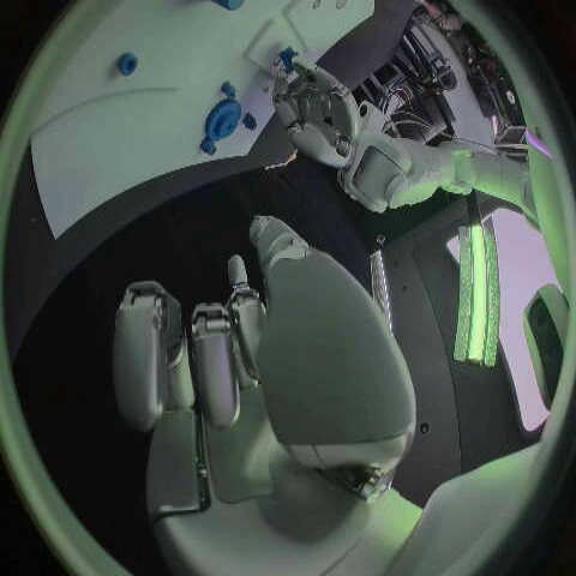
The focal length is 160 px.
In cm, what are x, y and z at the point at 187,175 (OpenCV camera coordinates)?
(-18.3, -17.0, 24.9)

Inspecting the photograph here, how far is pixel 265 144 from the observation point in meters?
0.401

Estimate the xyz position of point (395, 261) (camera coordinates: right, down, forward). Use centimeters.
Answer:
(165.8, -31.2, 206.7)

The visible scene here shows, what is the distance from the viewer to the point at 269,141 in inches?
15.67

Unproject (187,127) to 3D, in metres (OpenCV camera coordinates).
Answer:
(-0.130, -0.172, 0.155)

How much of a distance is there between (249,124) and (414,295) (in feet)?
6.800

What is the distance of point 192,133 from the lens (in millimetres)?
171

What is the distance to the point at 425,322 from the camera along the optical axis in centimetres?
127.6

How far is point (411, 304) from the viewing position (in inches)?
59.76

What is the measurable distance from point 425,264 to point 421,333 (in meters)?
0.794

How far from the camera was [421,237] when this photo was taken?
1820 millimetres

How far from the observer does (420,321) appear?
1327 millimetres

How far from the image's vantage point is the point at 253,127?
9.35 inches

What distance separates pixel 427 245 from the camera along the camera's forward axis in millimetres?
1671
